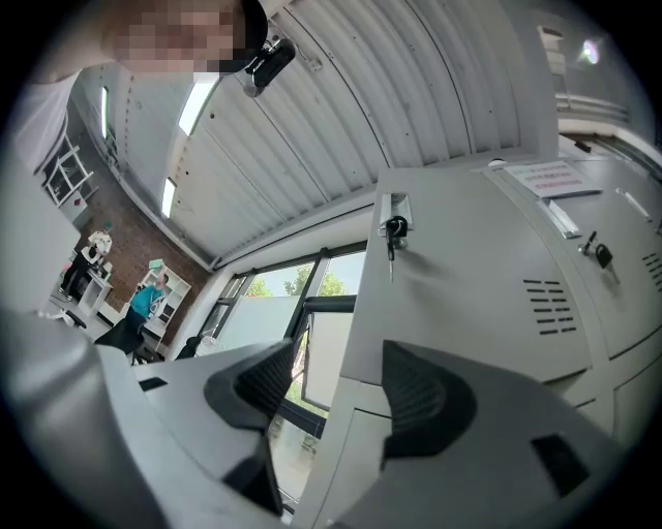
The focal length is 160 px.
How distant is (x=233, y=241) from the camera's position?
2.707 metres

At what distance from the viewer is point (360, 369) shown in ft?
0.541

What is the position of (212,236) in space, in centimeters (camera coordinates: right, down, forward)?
(-258.1, -60.0, 276.1)

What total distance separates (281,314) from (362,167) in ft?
5.374

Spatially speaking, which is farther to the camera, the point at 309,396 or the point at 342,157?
the point at 342,157

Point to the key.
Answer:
[391, 237]

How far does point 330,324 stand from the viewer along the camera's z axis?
3.930 ft

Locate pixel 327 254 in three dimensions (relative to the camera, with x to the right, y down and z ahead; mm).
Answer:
(-91, -110, 1725)

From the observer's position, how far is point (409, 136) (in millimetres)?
958

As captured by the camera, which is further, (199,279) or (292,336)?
(199,279)

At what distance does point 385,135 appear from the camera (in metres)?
1.005

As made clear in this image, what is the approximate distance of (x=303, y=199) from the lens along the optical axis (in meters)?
1.683

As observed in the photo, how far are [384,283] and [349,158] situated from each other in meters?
1.403

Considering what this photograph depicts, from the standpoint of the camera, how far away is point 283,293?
1.808 meters

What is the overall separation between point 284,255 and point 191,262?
3295 mm

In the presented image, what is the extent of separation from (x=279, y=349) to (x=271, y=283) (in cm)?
224.1

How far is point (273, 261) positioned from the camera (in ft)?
7.585

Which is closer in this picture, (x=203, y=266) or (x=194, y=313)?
(x=194, y=313)
